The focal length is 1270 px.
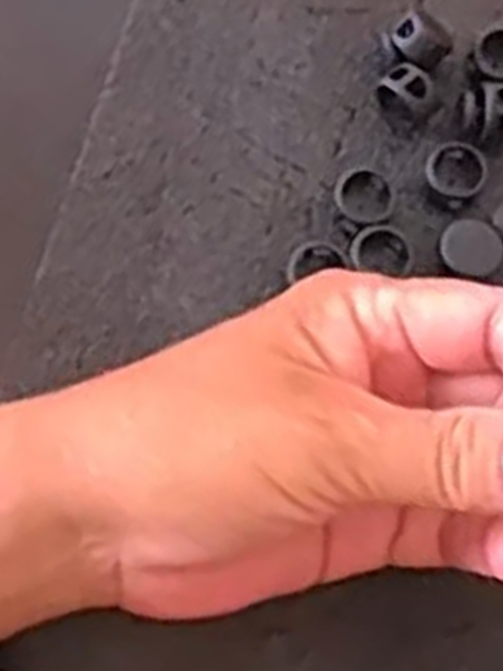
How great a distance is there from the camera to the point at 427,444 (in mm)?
279

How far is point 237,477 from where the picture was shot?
10.95 inches

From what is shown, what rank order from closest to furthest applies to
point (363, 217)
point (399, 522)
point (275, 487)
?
point (275, 487), point (399, 522), point (363, 217)

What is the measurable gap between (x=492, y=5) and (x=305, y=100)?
64mm

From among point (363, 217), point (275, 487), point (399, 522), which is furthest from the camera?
point (363, 217)

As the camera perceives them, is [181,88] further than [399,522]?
Yes

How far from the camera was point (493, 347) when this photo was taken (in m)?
0.293

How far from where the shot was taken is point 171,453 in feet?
0.919

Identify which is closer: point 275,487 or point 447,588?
point 275,487

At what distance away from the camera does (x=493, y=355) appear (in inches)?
11.55

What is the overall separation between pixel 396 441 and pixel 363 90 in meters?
0.131

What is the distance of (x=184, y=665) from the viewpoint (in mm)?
322

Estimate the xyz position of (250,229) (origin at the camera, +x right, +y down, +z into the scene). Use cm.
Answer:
(0.0, -3.0, 35.7)

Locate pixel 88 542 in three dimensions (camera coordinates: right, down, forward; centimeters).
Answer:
(-3.7, 4.6, 29.1)

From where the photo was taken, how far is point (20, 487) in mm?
282

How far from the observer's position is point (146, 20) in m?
0.369

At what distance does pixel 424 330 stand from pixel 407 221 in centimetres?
6.7

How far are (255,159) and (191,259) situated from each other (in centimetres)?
3.5

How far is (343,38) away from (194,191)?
0.066 m

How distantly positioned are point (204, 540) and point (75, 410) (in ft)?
0.132

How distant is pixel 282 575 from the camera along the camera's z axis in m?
0.316

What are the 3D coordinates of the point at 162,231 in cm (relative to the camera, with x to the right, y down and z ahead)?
(-2.5, -2.9, 35.4)
